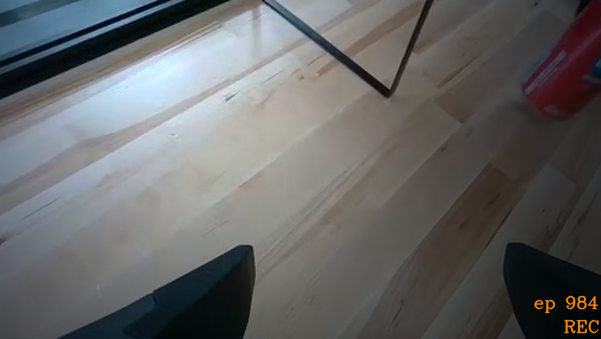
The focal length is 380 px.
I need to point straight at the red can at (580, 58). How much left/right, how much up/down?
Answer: 0.196 m right, 0.057 m up
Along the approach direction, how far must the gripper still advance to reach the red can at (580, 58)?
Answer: ~0.261 m
